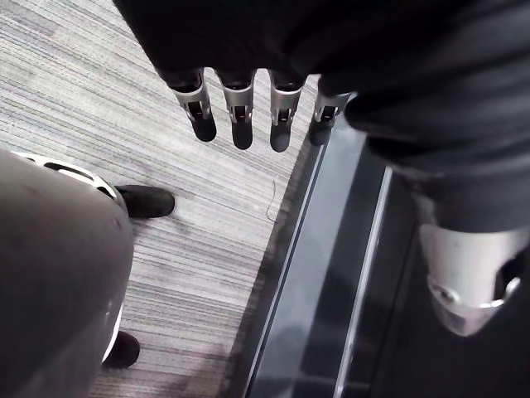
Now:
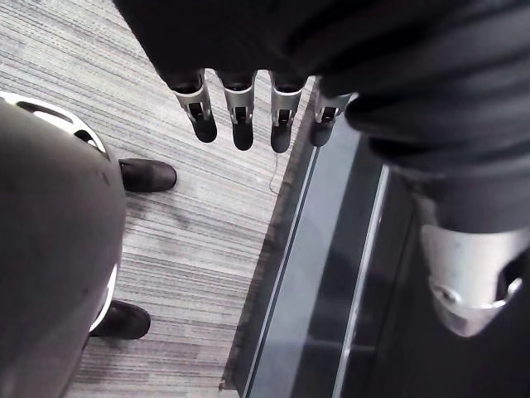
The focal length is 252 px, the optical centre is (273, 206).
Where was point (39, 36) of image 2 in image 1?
[49, 67]
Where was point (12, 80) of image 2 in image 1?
[20, 108]
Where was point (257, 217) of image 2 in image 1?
[253, 244]
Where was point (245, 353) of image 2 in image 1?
[235, 386]
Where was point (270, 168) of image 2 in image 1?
[267, 196]
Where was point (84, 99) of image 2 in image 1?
[88, 128]
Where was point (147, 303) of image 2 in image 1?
[138, 331]
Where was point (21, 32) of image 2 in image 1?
[31, 63]
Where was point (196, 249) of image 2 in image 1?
[190, 276]
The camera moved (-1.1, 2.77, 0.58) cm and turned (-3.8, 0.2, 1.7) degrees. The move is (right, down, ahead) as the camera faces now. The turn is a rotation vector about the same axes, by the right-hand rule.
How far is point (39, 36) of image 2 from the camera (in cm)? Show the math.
Match in image 1: (49, 67)
Lens distortion: too large to triangulate
Depth by eye: about 45.4 cm
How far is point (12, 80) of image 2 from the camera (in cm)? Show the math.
Match in image 1: (20, 108)
Lens distortion: too large to triangulate
Depth by eye: about 44.4 cm
